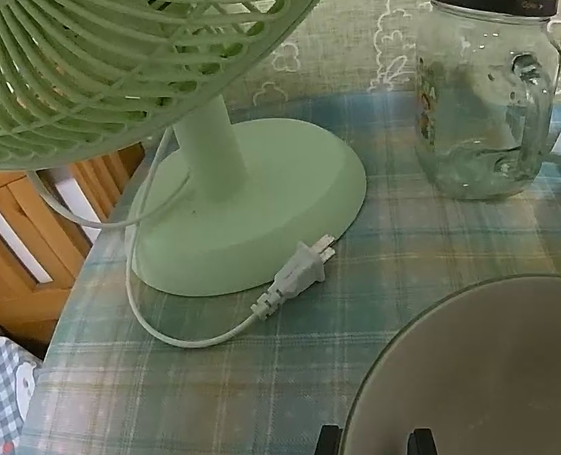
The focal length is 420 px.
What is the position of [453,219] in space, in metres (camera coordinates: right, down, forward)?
(0.105, -0.008, 0.241)

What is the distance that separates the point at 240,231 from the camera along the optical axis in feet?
0.789

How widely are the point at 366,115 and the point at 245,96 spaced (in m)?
0.113

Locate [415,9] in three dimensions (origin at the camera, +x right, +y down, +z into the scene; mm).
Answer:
(94, -184, 294)

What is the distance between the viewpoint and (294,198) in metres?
0.252

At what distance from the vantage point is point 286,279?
211 millimetres

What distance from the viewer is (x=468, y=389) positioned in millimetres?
119

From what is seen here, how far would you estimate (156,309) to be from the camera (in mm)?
237

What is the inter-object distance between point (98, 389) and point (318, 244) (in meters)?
0.148

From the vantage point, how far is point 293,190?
0.847 feet

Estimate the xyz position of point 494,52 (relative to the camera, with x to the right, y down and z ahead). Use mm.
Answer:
(98, -95, 177)

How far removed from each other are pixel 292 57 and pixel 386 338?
10.17 inches

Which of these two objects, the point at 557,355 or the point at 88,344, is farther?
the point at 88,344

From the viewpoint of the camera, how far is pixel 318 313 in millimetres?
211

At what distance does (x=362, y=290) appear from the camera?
215 millimetres

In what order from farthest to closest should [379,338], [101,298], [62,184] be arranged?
[62,184] → [101,298] → [379,338]

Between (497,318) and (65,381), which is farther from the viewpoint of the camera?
(65,381)

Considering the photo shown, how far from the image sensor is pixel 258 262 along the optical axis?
0.756 ft

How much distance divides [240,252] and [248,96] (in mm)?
196

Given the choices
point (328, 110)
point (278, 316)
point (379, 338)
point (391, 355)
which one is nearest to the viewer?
point (391, 355)

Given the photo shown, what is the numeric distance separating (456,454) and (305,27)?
1.065 feet

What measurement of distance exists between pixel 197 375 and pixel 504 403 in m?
0.146

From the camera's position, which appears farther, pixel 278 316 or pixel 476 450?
pixel 278 316
